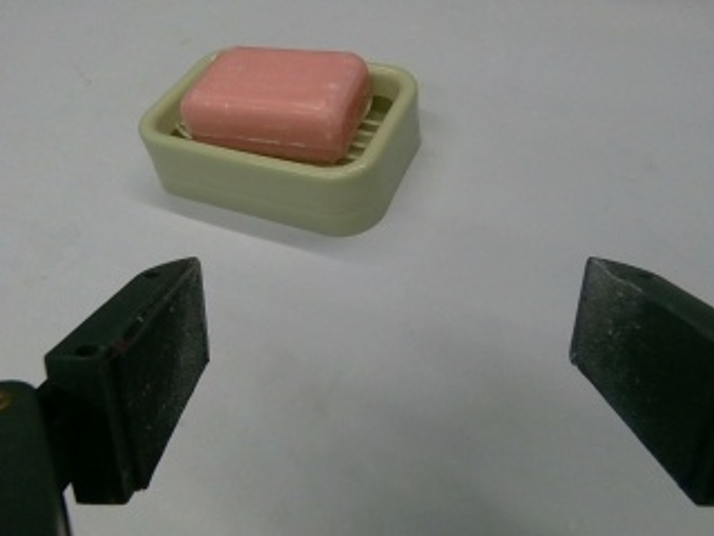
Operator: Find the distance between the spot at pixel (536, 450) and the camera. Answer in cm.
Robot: approx. 15.5 centimetres
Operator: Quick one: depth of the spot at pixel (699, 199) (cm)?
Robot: approx. 20.9 centimetres
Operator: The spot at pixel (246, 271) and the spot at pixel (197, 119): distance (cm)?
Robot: approx. 7.2 centimetres
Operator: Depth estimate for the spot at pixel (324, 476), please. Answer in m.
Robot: approx. 0.156 metres
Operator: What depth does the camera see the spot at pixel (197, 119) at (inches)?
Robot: approx. 8.4 inches
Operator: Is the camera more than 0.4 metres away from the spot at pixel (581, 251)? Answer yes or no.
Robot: no
